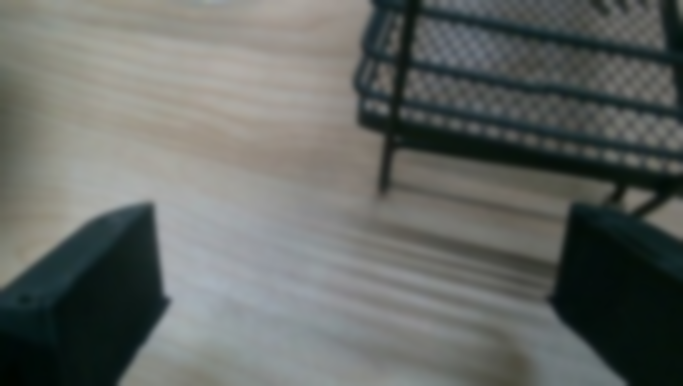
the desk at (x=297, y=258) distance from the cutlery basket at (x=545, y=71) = 11.6 centimeters
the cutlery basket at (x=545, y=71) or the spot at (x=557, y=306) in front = the spot at (x=557, y=306)
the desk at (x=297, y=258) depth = 12.3 centimeters
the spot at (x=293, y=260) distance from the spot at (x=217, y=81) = 7.9 centimeters
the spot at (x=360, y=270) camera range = 12.1 centimeters
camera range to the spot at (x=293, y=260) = 12.2 centimeters
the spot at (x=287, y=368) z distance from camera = 10.6 centimeters
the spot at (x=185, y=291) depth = 11.6 centimeters
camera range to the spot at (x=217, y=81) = 16.4 centimeters
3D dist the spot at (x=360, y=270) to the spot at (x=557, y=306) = 4.8 centimeters
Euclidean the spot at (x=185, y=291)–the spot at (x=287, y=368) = 3.4 centimeters
